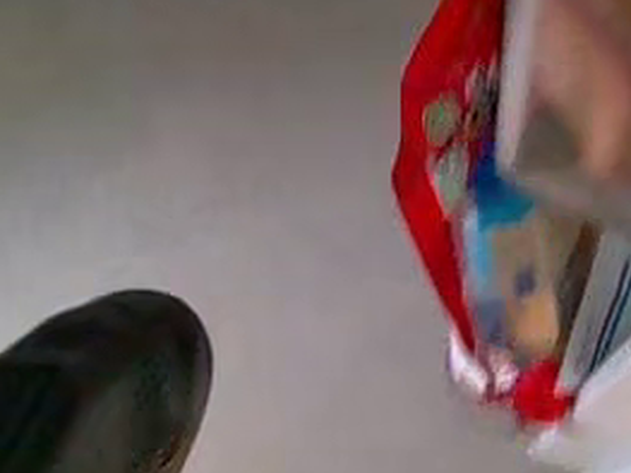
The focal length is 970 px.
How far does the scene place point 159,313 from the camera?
98 millimetres

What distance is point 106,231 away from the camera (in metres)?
0.709

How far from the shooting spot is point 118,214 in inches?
28.00

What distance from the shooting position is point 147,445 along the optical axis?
91 mm

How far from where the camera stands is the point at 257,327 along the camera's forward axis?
682 millimetres

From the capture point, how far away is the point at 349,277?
684 millimetres

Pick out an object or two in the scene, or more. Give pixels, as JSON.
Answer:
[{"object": "red packet", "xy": [473, 234]}]

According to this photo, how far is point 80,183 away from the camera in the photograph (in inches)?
28.36

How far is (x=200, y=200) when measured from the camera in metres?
0.709

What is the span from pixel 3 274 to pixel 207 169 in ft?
0.517

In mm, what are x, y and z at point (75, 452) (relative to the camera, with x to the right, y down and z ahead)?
(-17, 16, 74)

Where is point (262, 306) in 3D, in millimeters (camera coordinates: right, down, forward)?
(-35, 48, 685)
